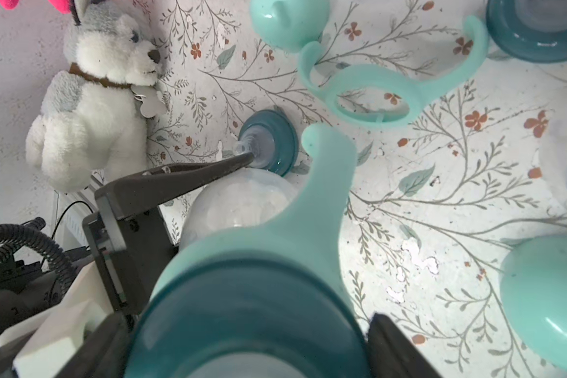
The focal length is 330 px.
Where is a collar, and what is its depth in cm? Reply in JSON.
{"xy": [73, 67], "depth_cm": 40.7}
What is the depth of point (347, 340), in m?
0.081
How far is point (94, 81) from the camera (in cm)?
40.1
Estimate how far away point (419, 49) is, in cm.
25.3
